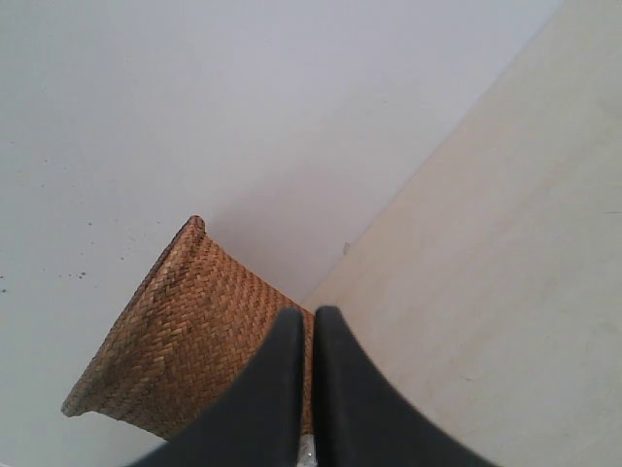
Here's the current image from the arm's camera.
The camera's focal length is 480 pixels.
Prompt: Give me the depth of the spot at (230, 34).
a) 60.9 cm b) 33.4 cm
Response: a) 60.9 cm

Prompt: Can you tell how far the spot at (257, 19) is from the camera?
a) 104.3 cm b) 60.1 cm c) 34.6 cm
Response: b) 60.1 cm

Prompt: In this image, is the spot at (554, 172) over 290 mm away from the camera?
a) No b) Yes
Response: b) Yes

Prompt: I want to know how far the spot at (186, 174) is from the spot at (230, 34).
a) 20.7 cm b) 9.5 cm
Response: a) 20.7 cm

